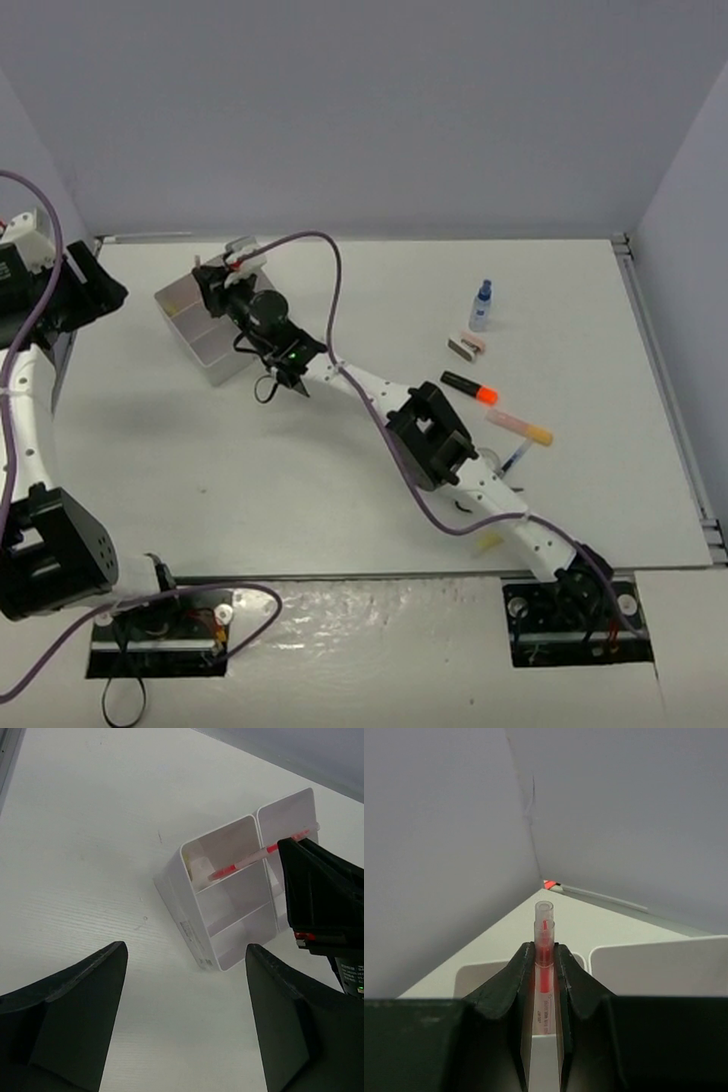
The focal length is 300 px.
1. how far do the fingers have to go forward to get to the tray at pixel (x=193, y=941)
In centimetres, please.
13
